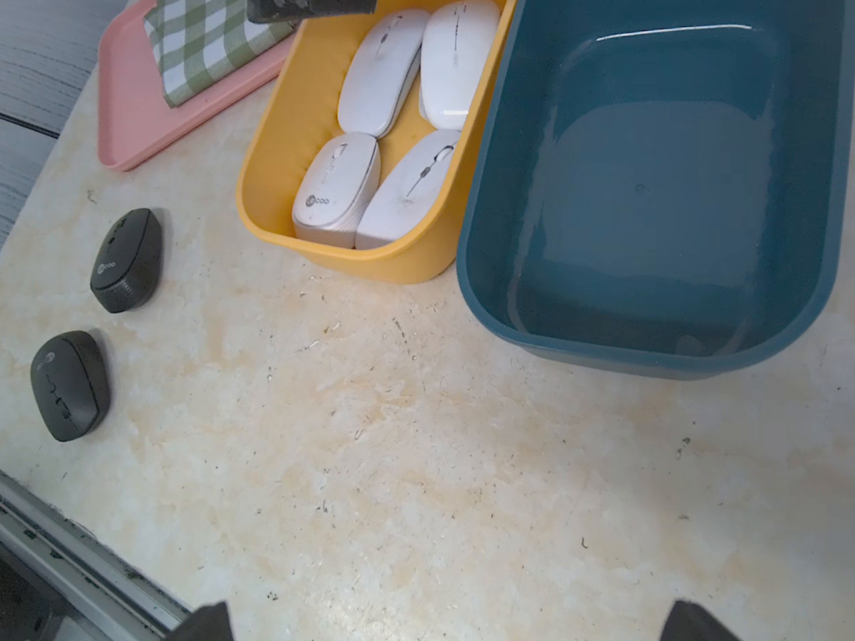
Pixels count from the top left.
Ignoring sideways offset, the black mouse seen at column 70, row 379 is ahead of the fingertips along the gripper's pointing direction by 0.26 meters.
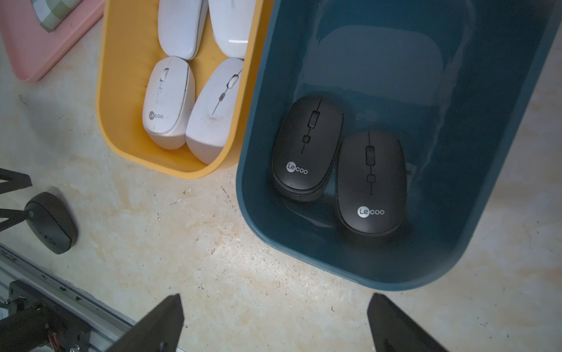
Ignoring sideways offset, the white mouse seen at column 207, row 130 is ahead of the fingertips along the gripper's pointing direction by 0.15 meters.
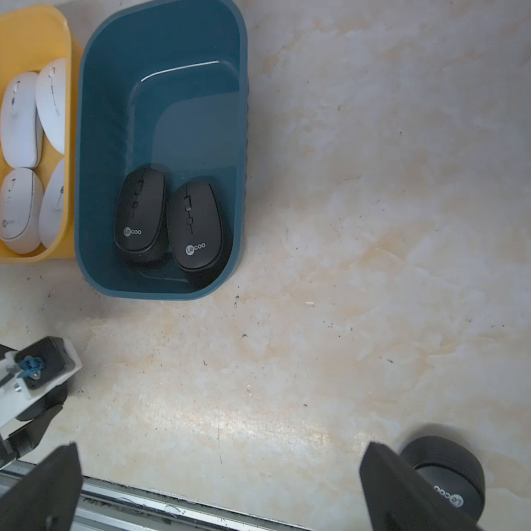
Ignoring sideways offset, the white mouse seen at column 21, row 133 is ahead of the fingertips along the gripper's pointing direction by 0.32 meters.
